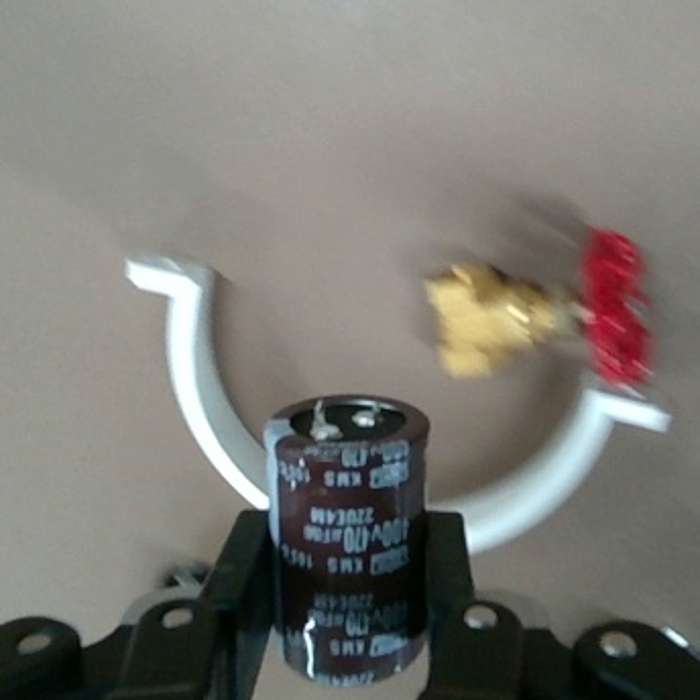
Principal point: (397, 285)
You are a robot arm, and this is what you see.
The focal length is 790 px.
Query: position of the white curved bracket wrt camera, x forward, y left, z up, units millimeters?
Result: (295, -41, -84)
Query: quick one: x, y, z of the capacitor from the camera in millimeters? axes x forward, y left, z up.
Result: (133, 8, -28)
